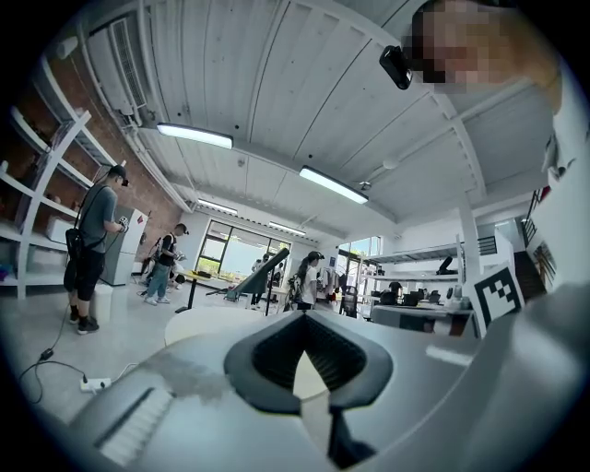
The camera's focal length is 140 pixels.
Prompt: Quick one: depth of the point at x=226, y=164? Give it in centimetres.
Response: Estimated at 211.5 cm.

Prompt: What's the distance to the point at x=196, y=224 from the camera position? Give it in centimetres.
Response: Approximately 391.5 cm.

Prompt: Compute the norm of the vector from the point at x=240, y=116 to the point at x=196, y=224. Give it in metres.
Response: Best guess: 3.830 m.

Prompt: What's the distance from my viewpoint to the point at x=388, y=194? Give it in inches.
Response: Roughly 79.3 in.

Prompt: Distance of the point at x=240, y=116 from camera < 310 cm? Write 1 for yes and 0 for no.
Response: 1

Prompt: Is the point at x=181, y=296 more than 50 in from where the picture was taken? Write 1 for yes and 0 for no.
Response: 1

